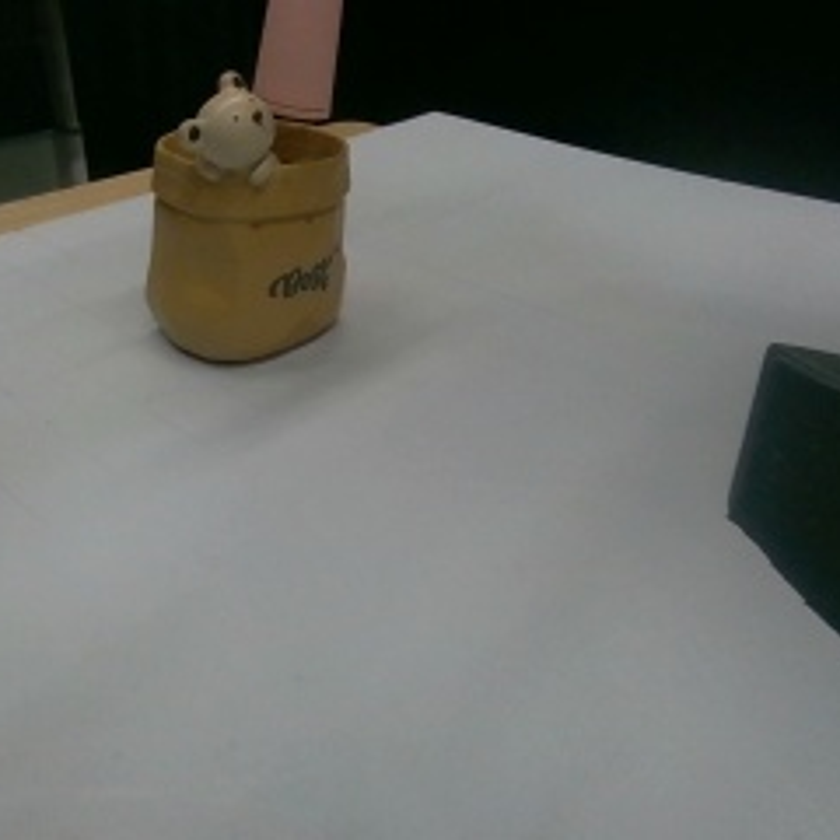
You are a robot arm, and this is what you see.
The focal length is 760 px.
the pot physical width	74 mm
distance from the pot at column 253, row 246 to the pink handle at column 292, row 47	80 mm
